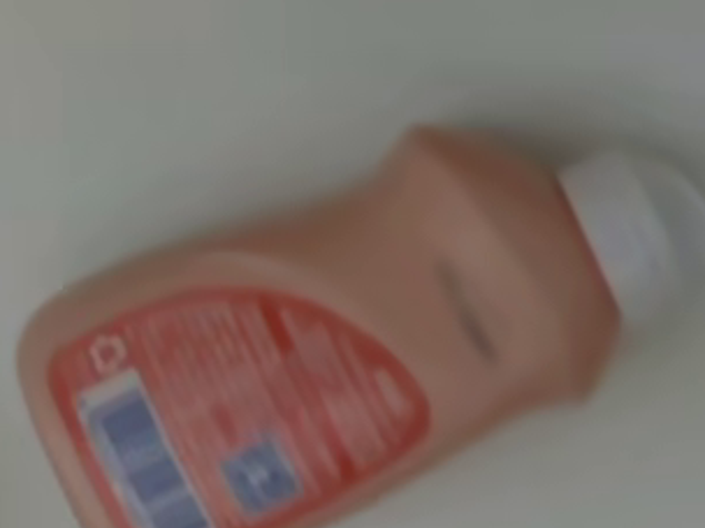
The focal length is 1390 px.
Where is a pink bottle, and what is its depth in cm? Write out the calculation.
Pixel: (233, 390)
Opposite edges: (58, 476), (673, 171)
Span in pixels = √((673 − 58)² + (476 − 171)²) = 686 px
Actual span ≈ 11.7 cm
Distance = focal length × actual span ÷ span in pixels = 1390 × 11.7 ÷ 686 = 23.7 cm
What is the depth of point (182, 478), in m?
0.232
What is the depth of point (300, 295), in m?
0.231
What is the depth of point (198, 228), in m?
0.256
